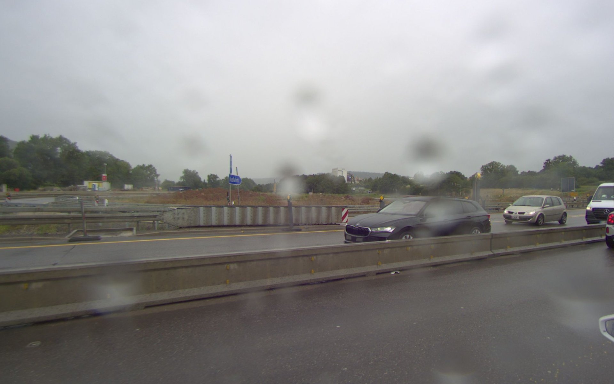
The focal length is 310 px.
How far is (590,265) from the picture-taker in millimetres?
9197

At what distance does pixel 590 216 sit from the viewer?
929 centimetres

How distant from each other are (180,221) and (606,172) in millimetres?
14553

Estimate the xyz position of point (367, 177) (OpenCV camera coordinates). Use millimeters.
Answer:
(2844, -784, 15448)

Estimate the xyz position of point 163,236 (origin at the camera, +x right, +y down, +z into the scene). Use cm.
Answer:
(-477, 131, 1030)

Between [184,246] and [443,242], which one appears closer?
[443,242]

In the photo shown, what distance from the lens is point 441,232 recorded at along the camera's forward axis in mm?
6988

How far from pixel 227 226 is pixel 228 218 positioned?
4.76ft

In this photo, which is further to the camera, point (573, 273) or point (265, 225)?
point (265, 225)

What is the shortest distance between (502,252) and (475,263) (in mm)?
745

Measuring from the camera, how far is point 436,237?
6.90 metres

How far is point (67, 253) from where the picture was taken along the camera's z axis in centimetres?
1103

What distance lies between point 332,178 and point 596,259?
10013 mm

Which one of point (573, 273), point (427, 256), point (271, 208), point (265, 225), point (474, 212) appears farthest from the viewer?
point (271, 208)

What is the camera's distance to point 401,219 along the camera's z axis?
7.27 m

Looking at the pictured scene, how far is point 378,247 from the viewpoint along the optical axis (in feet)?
20.0

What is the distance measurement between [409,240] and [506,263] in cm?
365

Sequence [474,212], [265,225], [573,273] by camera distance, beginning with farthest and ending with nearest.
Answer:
[265,225], [573,273], [474,212]

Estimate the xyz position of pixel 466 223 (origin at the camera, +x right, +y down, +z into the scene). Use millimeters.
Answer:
(3809, 685, 7634)

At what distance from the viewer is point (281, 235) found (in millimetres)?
14603

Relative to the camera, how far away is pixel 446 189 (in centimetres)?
3720

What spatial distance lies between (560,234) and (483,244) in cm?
408

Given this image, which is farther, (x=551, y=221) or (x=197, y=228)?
(x=197, y=228)
